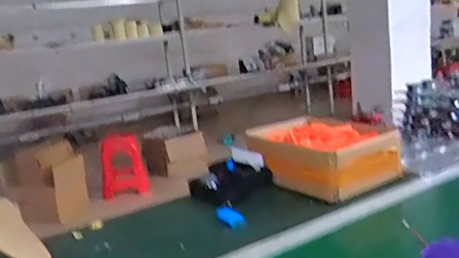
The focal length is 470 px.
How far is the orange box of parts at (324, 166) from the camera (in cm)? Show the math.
Opposite edges: (246, 144), (400, 159)
Physical size ≈ 43.7 cm
Size in the image = √((400 - 246)² + (159 - 144)²) = 155 px
Depth = focal length × physical size / size in the image = 470 × 43.7 / 155 = 132.5 cm
